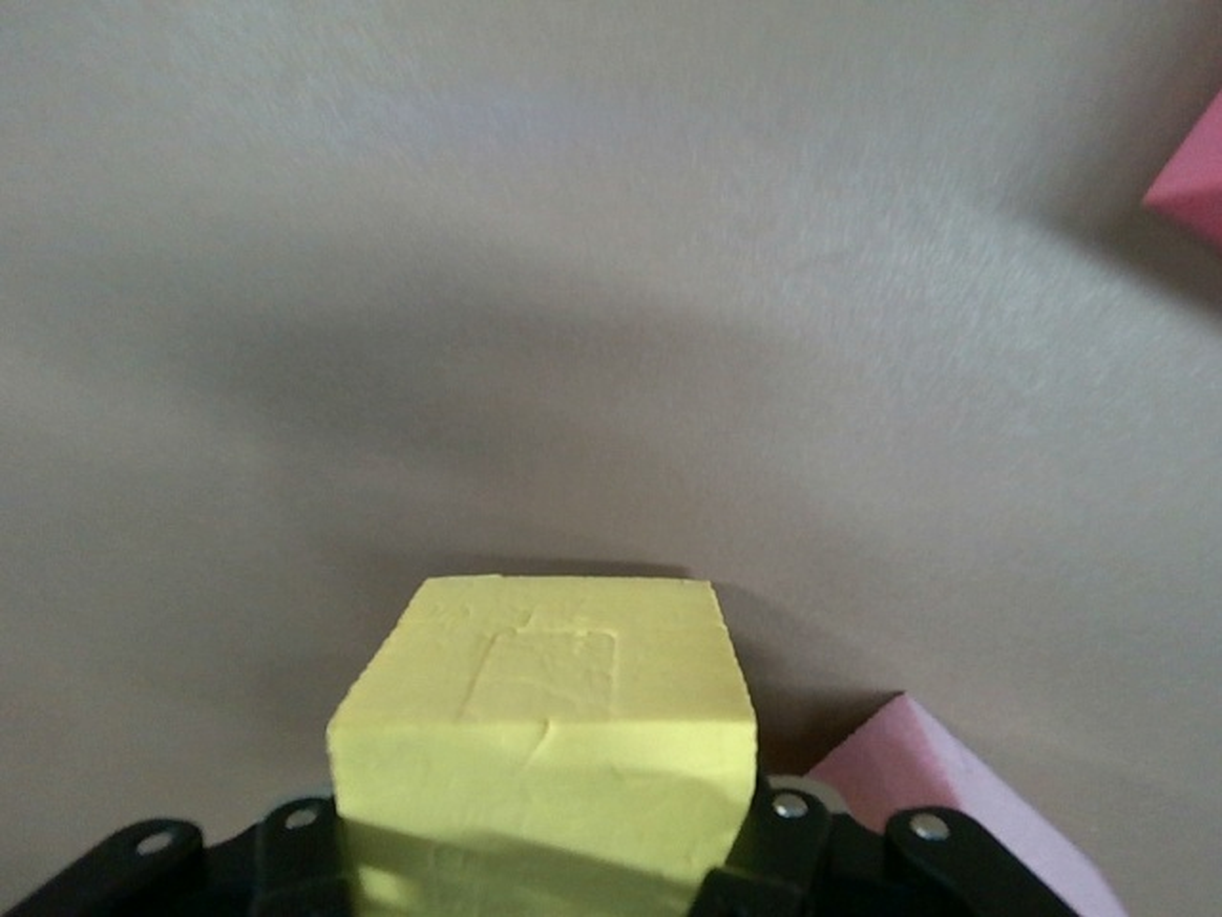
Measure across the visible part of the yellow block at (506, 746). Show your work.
Real span: about 6.3 cm
Opposite edges: (329, 746), (755, 746)
Span in the image = 755 - 329 = 426 px
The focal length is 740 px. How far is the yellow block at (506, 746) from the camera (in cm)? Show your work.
Depth = focal length * real span / span in the image = 740 * 6.3 / 426 = 10.9 cm
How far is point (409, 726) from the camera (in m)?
0.11
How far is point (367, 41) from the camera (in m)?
0.15
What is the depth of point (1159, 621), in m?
0.16
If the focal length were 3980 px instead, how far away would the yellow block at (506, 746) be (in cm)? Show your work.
Depth = focal length * real span / span in the image = 3980 * 6.3 / 426 = 58.9 cm
